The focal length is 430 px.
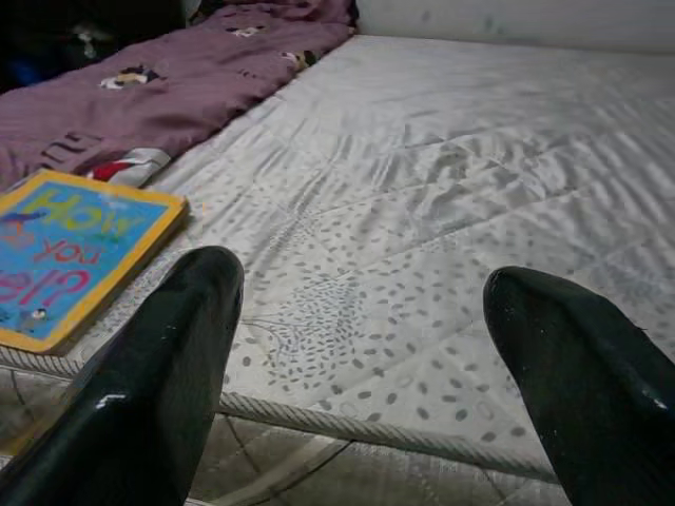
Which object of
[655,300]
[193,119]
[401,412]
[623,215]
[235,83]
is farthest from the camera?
[235,83]

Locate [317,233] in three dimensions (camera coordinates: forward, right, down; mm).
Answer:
(405, -21, -17)

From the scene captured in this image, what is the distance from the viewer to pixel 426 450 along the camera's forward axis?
0.761 ft

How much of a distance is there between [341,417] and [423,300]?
0.120 m

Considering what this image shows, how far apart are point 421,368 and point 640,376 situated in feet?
0.737

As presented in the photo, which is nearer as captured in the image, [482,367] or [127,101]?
[482,367]

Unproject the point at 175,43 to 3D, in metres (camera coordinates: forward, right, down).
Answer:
(0.984, -0.377, -0.475)

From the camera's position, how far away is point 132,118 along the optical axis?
570mm

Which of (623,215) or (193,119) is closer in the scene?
(623,215)

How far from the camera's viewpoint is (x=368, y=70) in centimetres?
94.1

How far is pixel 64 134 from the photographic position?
1.740 feet

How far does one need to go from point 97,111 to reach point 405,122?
0.451 m

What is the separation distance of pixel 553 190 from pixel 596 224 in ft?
0.241

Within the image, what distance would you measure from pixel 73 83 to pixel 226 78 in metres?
0.263

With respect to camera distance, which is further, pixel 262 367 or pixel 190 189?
pixel 190 189

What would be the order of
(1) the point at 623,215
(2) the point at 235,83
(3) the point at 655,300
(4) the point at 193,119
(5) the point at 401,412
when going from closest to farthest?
(5) the point at 401,412 < (3) the point at 655,300 < (1) the point at 623,215 < (4) the point at 193,119 < (2) the point at 235,83

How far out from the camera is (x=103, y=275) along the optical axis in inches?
13.00

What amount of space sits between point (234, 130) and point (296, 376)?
458 millimetres

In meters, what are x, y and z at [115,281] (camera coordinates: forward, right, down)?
(0.327, -0.171, 0.024)

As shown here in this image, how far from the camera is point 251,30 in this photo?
1.148m

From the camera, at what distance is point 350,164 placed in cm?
53.5

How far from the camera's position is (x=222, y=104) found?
2.164 feet

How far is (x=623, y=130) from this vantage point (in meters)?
0.666
